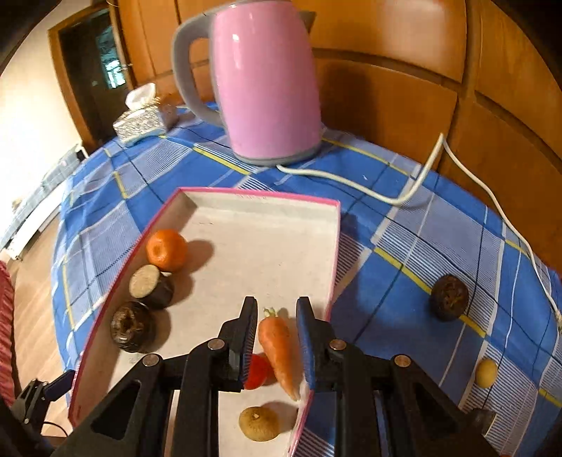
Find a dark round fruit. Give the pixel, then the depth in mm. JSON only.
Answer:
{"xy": [450, 297], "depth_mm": 140}

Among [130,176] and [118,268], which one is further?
[130,176]

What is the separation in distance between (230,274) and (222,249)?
32mm

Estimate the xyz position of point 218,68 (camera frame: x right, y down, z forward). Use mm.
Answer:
(-74, -224, 199)

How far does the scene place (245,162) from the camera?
11.66 inches

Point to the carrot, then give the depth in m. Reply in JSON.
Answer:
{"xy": [278, 346], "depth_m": 0.132}

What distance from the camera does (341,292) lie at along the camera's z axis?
176 mm

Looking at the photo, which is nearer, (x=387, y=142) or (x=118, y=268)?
(x=118, y=268)

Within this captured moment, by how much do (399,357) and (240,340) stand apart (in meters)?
0.065

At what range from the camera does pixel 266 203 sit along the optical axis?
217mm

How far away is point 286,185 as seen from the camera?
260 millimetres

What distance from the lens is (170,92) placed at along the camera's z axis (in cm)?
67.7

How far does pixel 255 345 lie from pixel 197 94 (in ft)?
1.074

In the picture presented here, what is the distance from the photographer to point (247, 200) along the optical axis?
8.77 inches

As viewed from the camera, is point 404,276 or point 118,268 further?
point 118,268

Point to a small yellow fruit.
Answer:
(487, 373)

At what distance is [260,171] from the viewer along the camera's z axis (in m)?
0.281

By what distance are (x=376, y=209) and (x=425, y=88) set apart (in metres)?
0.228

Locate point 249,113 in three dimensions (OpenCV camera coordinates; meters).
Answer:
(-0.035, -0.165, 0.233)

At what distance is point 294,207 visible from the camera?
209mm
